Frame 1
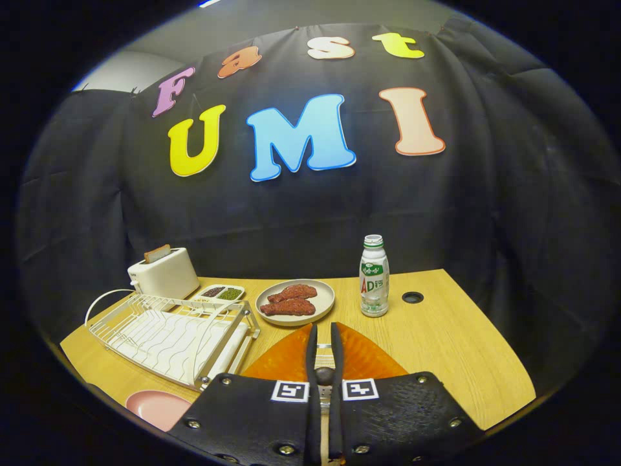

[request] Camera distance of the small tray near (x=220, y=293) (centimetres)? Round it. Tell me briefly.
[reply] Approximately 58 cm.
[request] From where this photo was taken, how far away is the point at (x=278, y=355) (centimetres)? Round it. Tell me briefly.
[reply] It's 9 cm away.
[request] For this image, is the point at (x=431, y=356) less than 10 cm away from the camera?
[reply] No
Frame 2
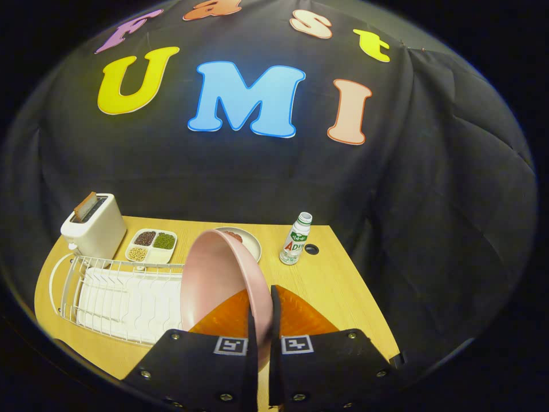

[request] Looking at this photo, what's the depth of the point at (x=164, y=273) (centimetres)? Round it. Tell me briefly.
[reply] Somewhere near 41 cm.
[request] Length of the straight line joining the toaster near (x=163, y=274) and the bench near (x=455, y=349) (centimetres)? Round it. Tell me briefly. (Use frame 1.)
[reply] I get 74 cm.
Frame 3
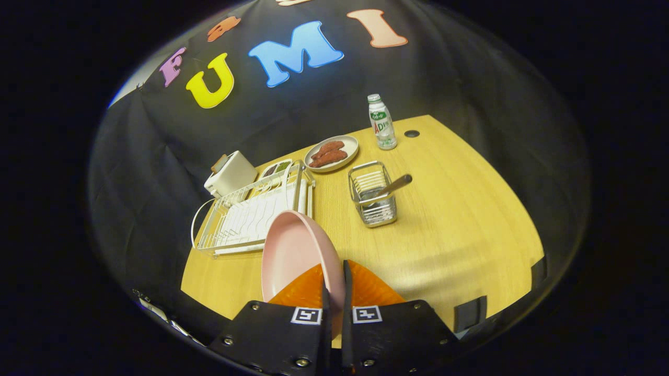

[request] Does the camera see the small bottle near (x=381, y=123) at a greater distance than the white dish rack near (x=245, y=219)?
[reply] No
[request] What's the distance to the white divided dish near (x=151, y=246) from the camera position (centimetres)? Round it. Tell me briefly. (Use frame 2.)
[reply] Looks like 49 cm.
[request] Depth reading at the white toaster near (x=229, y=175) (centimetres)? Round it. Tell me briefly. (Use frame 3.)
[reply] Roughly 56 cm from the viewpoint.
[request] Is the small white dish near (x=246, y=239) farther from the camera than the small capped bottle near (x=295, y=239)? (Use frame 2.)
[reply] Yes
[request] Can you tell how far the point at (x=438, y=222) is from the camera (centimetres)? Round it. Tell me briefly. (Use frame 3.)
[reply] 28 cm from the camera.
